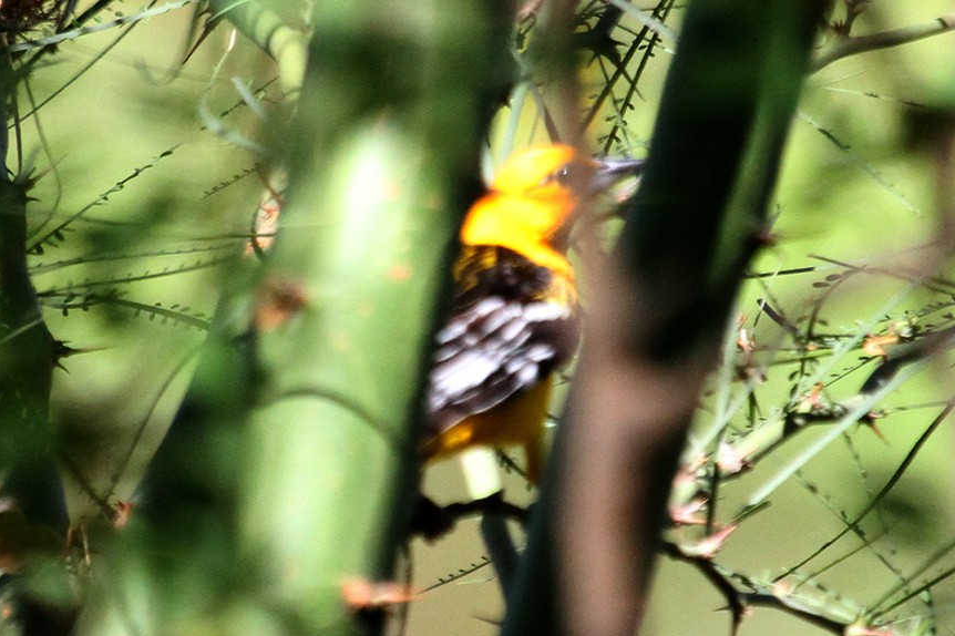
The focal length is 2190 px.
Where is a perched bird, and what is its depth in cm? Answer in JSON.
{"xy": [511, 307], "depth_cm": 69.6}
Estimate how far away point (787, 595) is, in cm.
52.4
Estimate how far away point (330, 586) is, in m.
0.392
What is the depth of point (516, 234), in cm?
74.7
